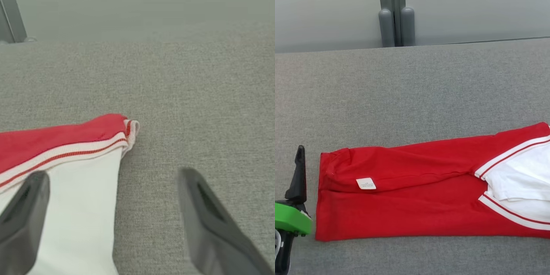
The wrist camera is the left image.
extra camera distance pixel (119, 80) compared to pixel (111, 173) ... 111 mm.
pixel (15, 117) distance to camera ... 269 mm.
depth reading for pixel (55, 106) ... 278 mm.
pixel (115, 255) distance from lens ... 176 mm.
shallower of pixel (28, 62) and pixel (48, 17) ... Pixel (28, 62).
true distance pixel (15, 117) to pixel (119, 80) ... 100 mm.
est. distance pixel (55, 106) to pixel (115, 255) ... 150 mm.
